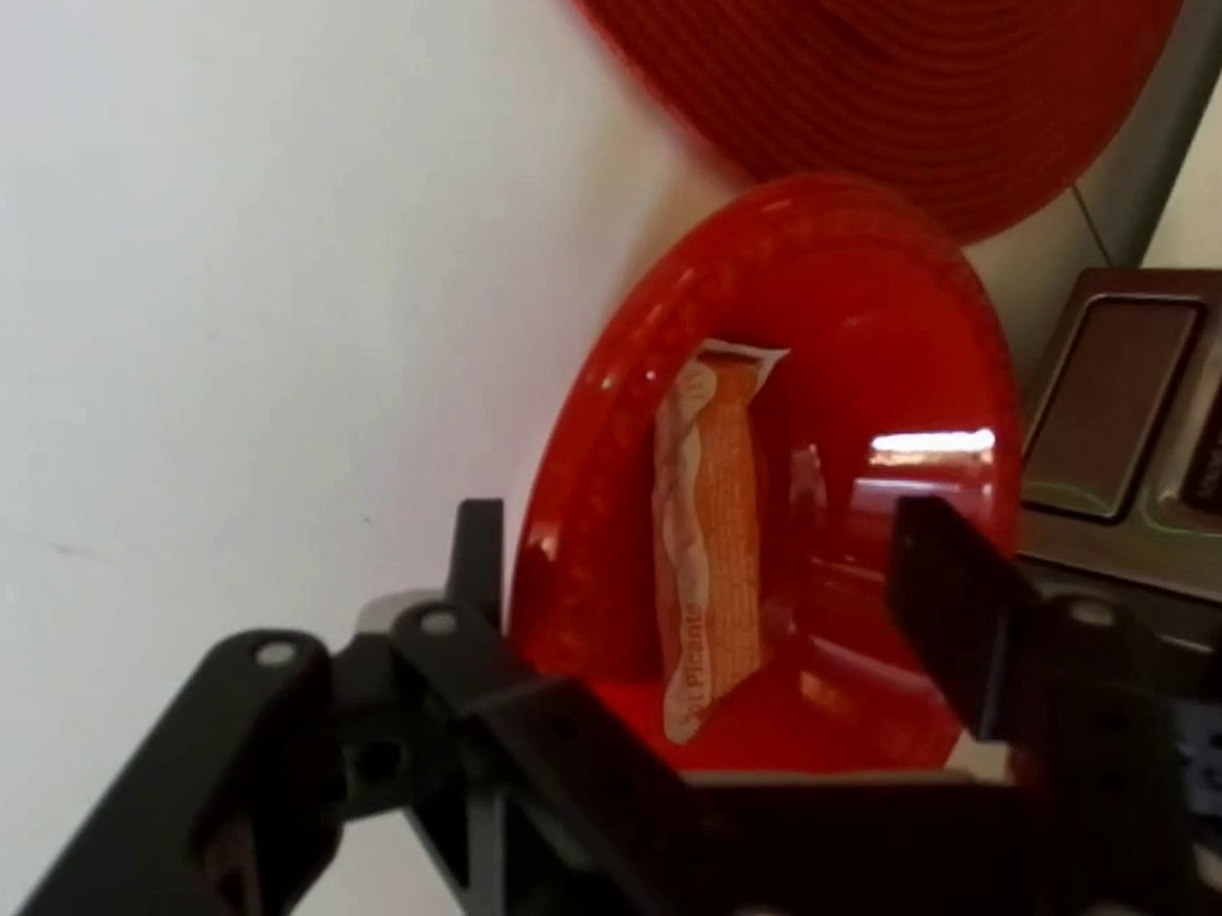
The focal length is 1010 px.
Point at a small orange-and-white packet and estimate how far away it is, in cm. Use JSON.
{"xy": [706, 458], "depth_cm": 20.8}
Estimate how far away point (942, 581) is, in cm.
14.8
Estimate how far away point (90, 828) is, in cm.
8.9
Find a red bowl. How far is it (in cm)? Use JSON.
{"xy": [817, 272], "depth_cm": 18.6}
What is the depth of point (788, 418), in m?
0.228
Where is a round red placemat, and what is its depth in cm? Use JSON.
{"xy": [920, 55], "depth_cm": 25.5}
